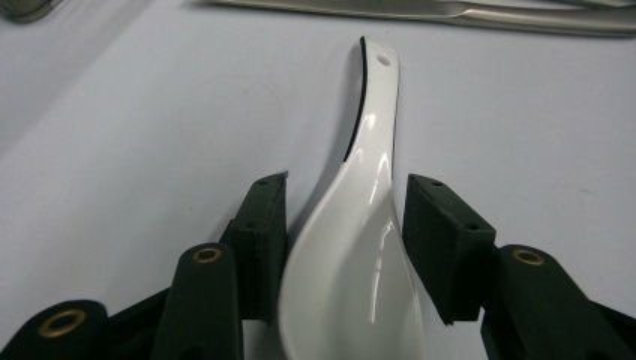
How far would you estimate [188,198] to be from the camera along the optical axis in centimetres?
11.3

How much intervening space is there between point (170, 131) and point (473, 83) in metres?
0.13

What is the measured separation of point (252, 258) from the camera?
0.229 ft

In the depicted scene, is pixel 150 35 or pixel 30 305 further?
pixel 150 35

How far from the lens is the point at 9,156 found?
112mm

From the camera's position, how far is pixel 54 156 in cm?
11.4

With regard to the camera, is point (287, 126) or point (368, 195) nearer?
point (368, 195)

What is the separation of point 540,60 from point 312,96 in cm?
11.4

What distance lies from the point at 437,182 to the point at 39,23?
16.8 centimetres

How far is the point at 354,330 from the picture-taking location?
0.278ft

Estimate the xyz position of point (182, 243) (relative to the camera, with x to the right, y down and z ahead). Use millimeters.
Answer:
(-45, 21, 107)

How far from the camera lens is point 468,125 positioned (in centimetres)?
13.7

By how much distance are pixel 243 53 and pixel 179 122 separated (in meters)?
0.04

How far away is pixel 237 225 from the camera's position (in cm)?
7.0

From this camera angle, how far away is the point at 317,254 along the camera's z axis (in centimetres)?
9.0

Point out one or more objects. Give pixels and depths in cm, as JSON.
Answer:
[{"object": "white ceramic spoon", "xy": [359, 224], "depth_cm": 9.5}]

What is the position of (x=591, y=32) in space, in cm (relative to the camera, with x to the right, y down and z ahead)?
(13.7, -7.4, 16.2)
